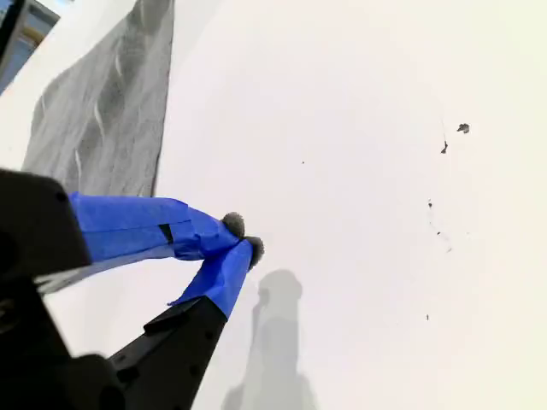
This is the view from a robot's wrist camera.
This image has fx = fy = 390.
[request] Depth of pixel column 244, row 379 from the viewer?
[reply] 15.9 centimetres
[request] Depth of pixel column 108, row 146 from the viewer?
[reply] 32.9 centimetres
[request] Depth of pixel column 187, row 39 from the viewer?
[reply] 30.6 centimetres
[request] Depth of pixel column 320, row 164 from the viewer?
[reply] 17.2 centimetres
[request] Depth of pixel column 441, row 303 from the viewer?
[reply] 12.0 centimetres
